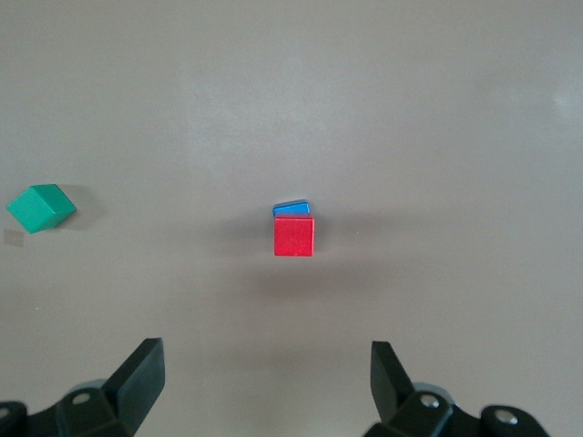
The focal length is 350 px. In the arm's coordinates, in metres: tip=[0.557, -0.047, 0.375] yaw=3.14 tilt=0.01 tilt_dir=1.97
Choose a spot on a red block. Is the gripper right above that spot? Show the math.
Red block: at (294, 228)
Going straight down, the gripper lands at: (281, 238)
Offset right in the picture ≈ 0.016 m
Offset up in the picture ≈ 0.013 m
Picture right, in the arm's axes = (cos(yaw), sin(yaw)) = (cos(3.14), sin(3.14)) = (-1.000, 0.002)
Picture up, in the arm's axes = (-sin(yaw), cos(yaw)) = (-0.002, -1.000)
Move = offset right * picture right + offset up * picture up = 0.016 * (-1.000, 0.002) + 0.013 * (-0.002, -1.000) = (-0.016, -0.013) m
Target = tip + move = (0.557, -0.047) + (-0.016, -0.013) = (0.541, -0.060) m
Distance to move = sqrt((-0.016)^2 + (-0.013)^2) = 0.021 m
Lined up (within 0.02 m)? 0.021 >= 0.02, so no
